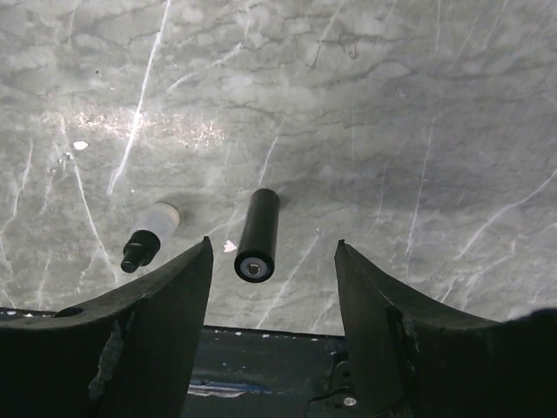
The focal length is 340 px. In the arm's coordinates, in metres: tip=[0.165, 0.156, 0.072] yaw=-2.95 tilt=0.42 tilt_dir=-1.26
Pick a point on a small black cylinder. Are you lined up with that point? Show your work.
Small black cylinder: pixel (254, 263)
Spot straight below the gripper: (274, 236)
Error right in the image ≈ -0.008 m
Error up in the image ≈ -0.006 m
Image right, in the arm's axes = (cos(yaw), sin(yaw)) = (cos(-2.95), sin(-2.95)) = (-0.982, -0.190)
Image up, in the arm's axes = (-sin(yaw), cos(yaw)) = (0.190, -0.982)
Move = error right × image right + error up × image up = -0.008 × (-0.982, -0.190) + (-0.006) × (0.190, -0.982) = (0.007, 0.007) m
Target = tip + move = (0.165, 0.156) + (0.007, 0.007) = (0.172, 0.163) m
Distance to move = √(0.007² + 0.007²) = 0.010 m
Lined up (within 0.02 m)? 0.010 < 0.02, so yes
